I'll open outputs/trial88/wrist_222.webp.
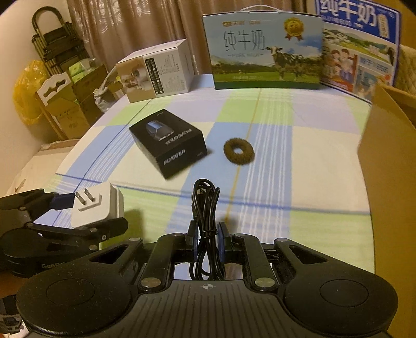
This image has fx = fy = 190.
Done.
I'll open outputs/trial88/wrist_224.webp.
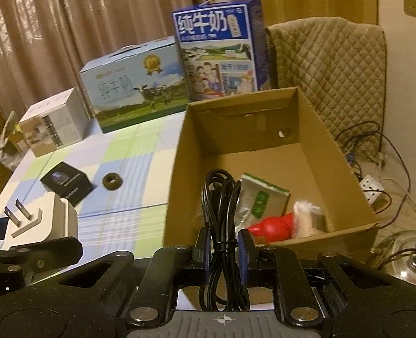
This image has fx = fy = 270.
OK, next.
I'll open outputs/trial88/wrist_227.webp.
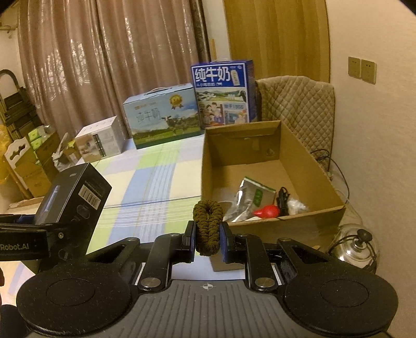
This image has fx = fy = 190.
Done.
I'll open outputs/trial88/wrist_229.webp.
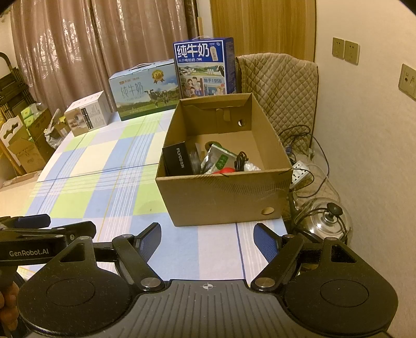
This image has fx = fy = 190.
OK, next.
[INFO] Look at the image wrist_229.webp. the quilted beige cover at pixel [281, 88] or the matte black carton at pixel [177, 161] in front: the matte black carton
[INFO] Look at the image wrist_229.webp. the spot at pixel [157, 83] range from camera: 68 cm
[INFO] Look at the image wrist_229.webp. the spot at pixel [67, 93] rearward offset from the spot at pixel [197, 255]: 105 cm
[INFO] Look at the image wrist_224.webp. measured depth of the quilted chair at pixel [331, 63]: 74 cm
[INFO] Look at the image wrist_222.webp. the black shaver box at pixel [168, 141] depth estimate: 27 cm
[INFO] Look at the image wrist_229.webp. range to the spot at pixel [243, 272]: 30 cm
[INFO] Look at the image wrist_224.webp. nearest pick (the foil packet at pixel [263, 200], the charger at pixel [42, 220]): the charger
